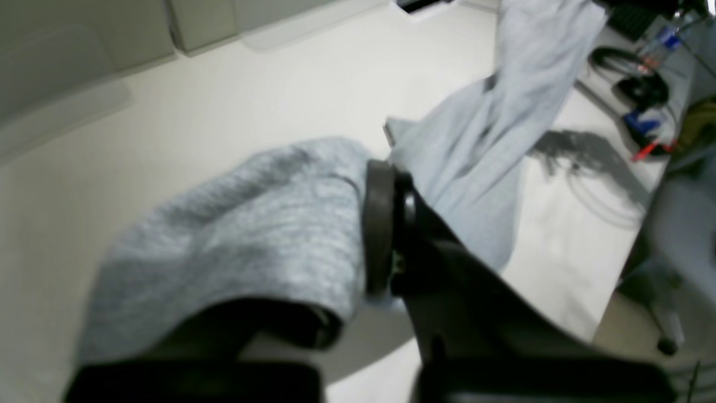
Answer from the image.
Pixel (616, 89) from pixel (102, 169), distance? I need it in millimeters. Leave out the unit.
1099
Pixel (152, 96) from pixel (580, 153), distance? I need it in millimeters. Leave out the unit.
810
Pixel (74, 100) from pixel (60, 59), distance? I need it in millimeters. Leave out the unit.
57
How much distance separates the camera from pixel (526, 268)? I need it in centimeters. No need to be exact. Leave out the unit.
49
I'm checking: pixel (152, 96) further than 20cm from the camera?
yes
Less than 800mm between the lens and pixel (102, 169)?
yes
